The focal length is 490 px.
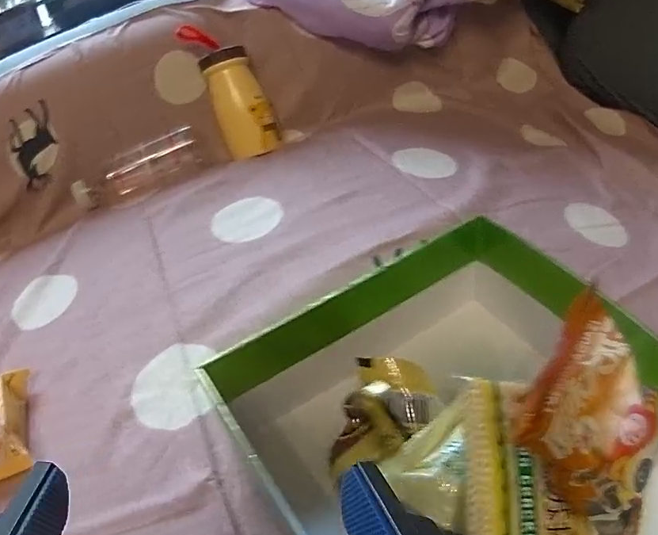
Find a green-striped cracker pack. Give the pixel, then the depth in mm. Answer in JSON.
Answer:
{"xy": [504, 465], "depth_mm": 173}

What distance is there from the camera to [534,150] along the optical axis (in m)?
0.511

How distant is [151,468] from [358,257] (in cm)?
21.4

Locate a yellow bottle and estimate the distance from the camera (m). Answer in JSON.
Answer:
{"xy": [241, 106], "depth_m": 0.527}

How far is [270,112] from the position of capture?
0.546m

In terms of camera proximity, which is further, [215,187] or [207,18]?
[207,18]

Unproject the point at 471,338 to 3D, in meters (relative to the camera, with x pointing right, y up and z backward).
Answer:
(0.093, -0.042, -0.305)

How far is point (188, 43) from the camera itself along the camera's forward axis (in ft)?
1.725

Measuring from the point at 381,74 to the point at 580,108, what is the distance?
0.287 meters

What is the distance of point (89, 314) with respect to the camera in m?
0.359

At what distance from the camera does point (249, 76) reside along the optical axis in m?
0.530

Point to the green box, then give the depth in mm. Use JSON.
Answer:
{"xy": [465, 249], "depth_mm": 297}

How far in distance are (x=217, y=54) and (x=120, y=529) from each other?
0.488m

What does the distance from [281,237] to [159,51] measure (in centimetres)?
30.5

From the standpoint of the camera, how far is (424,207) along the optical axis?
421mm

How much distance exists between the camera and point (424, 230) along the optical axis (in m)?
0.395

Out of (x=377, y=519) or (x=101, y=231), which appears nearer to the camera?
(x=377, y=519)

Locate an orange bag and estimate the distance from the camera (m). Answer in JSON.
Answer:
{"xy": [587, 402], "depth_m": 0.146}

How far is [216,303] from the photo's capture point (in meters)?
0.354

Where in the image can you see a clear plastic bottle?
(150,170)

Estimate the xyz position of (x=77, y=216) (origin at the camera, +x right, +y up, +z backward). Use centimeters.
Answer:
(-27.6, 6.4, -49.3)

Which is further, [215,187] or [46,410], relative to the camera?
[215,187]
